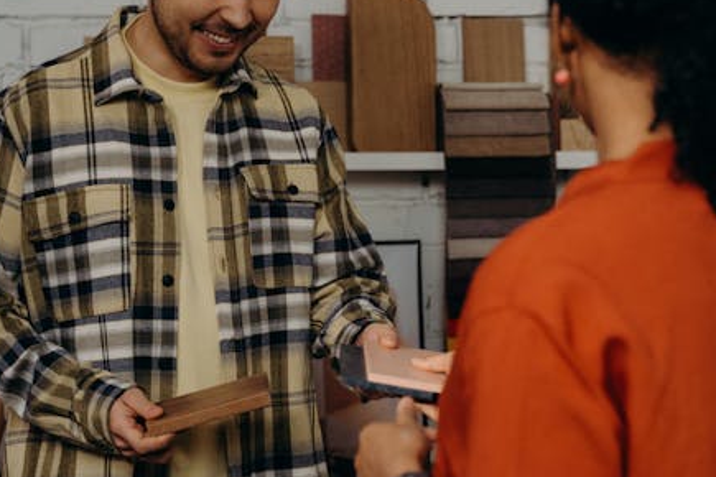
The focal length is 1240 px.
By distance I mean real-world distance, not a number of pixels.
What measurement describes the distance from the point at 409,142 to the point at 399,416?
140 centimetres

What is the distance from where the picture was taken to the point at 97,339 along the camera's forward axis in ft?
5.55

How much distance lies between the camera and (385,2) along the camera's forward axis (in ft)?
8.21

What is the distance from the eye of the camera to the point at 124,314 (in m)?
1.69

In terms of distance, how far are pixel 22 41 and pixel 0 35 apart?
45 mm

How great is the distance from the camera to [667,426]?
86cm

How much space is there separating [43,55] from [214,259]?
976mm

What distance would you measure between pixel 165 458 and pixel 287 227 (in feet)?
1.27

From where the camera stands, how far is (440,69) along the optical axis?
2.63 metres

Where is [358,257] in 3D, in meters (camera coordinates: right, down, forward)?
(0.00, 0.03, 1.89)

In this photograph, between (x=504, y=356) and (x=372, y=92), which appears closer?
(x=504, y=356)

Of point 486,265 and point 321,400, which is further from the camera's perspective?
point 321,400

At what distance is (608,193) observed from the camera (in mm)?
891

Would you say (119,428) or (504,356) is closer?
(504,356)

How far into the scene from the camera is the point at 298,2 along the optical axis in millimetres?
2572

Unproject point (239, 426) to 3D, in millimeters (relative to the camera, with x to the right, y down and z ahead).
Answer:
(-163, 260, 1730)

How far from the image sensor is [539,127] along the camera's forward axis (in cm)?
246

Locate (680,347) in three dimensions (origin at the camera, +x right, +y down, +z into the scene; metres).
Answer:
(0.22, 0.08, 0.85)

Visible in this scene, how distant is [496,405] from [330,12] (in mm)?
1827

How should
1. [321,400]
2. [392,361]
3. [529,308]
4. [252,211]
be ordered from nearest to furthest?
1. [529,308]
2. [392,361]
3. [252,211]
4. [321,400]

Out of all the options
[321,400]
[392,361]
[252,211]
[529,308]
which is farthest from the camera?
[321,400]

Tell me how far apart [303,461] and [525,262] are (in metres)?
1.01

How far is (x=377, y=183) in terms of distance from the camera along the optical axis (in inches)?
103
